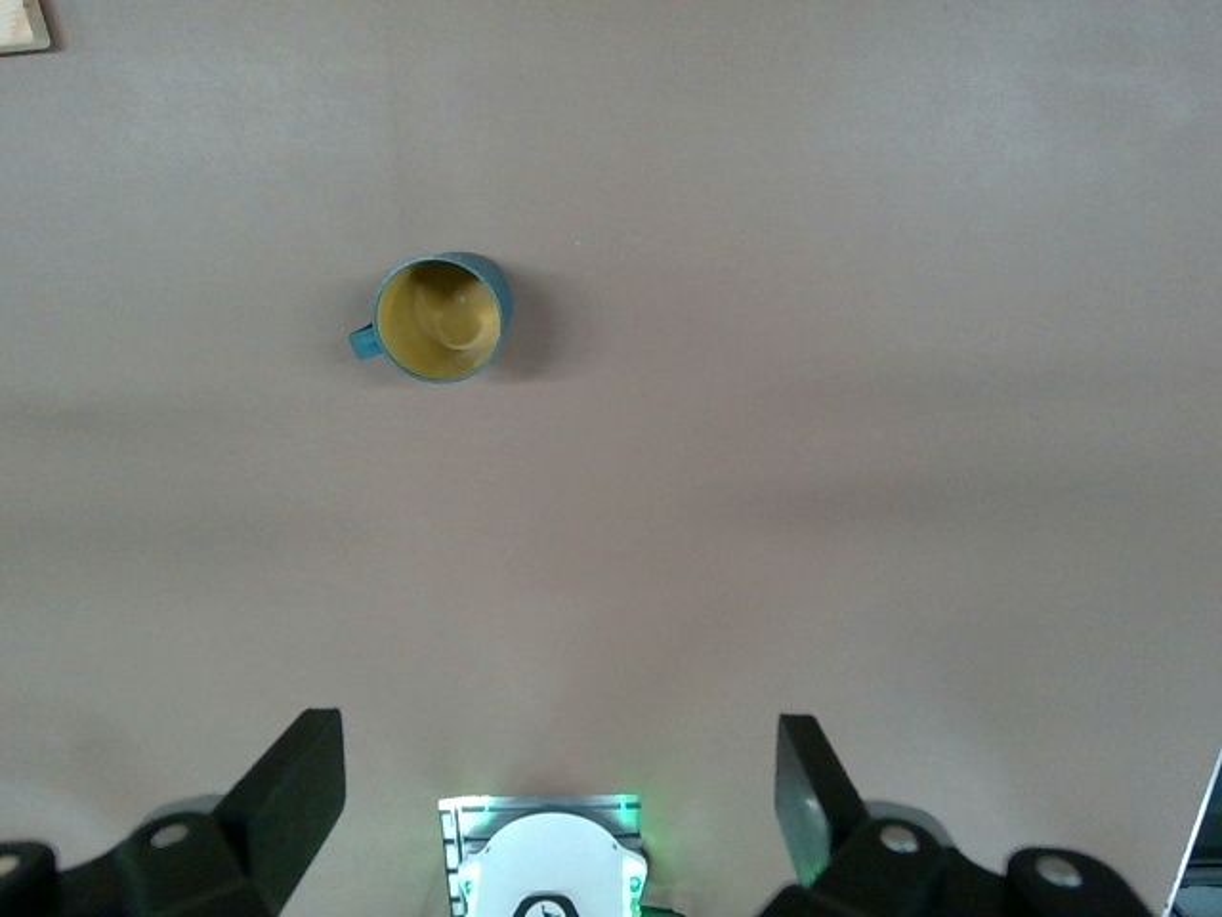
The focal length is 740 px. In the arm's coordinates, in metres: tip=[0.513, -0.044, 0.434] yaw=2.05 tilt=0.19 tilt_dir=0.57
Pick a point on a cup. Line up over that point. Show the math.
Cup: pixel (443, 306)
Going straight down, the gripper lands at: (585, 369)
Gap right in the picture ≈ -0.107 m
Gap up in the picture ≈ 0.050 m
Picture right, in the arm's axes = (cos(yaw), sin(yaw)) = (cos(2.05), sin(2.05)) = (-0.461, 0.887)
Picture up, in the arm's axes = (-sin(yaw), cos(yaw)) = (-0.887, -0.461)
Move = gap right × picture right + gap up × picture up = -0.107 × (-0.461, 0.887) + 0.050 × (-0.887, -0.461) = (0.005, -0.118) m
New position = tip + move = (0.513, -0.044) + (0.005, -0.118) = (0.518, -0.162) m
Distance to move = √(0.005² + (-0.118)²) = 0.118 m
Lined up to begin with (within 0.02 m)? 0.118 ≥ 0.02, so no
